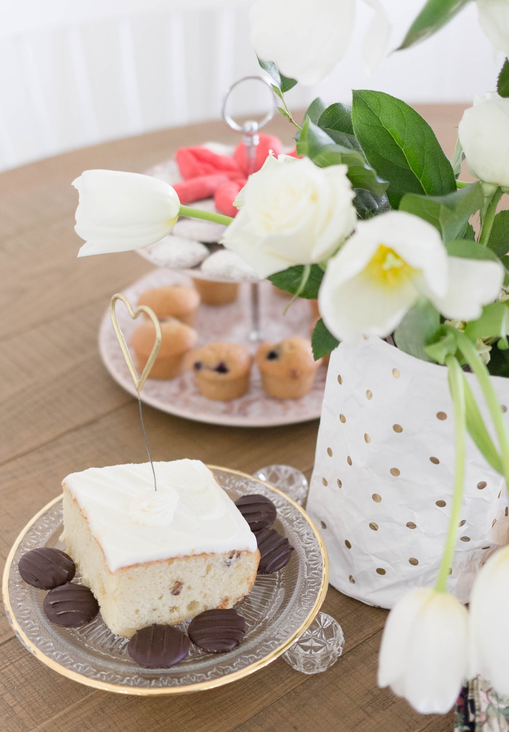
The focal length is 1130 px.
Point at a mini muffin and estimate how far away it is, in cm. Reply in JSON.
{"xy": [286, 367], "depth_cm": 76.1}
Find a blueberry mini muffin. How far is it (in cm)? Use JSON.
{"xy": [168, 348], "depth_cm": 78.3}
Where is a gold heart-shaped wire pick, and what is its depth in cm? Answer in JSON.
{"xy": [123, 339], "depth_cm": 55.0}
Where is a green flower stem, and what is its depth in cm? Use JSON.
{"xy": [459, 468], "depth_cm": 44.3}
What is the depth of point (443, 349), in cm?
46.6
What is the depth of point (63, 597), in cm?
55.4
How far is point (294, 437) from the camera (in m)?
0.74
